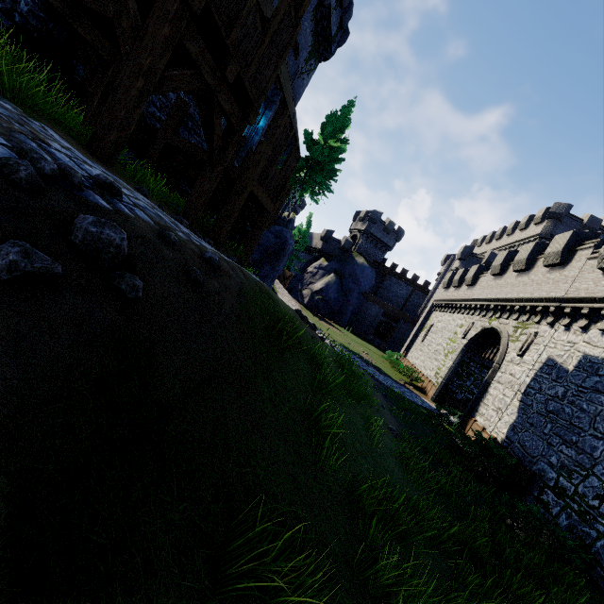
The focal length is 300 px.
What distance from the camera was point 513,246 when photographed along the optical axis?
125ft

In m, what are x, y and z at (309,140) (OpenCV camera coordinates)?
(0.62, -14.16, 26.42)

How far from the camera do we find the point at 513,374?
15477 mm

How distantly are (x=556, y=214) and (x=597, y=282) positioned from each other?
83.8 ft

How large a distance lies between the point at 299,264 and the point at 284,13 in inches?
1786

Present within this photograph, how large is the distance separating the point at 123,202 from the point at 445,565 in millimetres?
6863

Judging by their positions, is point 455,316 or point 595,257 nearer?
point 595,257

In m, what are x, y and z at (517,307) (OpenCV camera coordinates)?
(12.67, 0.31, 17.75)

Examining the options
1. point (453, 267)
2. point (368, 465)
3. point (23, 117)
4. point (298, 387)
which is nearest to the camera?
point (23, 117)

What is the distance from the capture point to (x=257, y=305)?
4.11 metres

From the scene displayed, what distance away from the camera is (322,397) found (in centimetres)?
523

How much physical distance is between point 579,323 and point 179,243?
16.6m

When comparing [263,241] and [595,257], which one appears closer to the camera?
[595,257]

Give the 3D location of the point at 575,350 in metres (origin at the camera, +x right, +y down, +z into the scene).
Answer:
(11.50, 2.05, 12.71)

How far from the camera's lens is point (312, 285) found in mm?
42156

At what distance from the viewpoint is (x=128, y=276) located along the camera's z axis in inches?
74.9

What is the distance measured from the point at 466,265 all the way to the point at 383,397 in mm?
32226

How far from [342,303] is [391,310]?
7.25 metres

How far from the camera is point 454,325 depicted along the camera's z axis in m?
26.2

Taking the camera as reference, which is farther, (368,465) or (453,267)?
(453,267)

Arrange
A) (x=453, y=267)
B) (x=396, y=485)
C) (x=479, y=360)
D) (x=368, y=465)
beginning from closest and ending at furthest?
(x=368, y=465)
(x=396, y=485)
(x=479, y=360)
(x=453, y=267)

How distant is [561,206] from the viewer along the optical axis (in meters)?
32.0

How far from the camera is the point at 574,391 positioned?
11711mm
